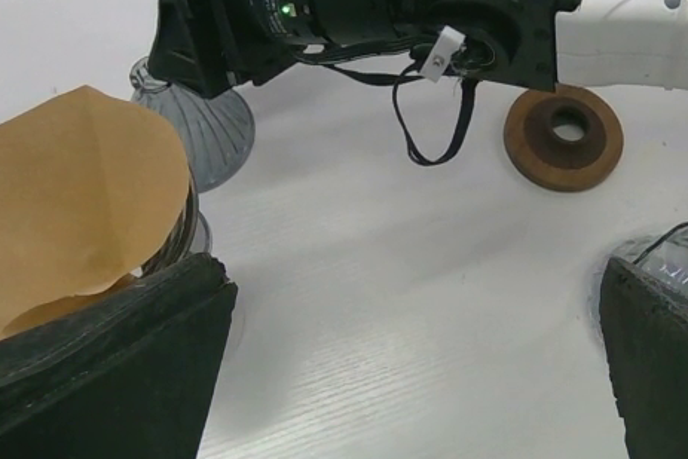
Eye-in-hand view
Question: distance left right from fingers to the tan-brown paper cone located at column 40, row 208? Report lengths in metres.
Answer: 0.17 m left, roughly.

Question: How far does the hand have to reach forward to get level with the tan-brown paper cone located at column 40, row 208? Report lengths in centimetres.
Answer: 9 cm more.

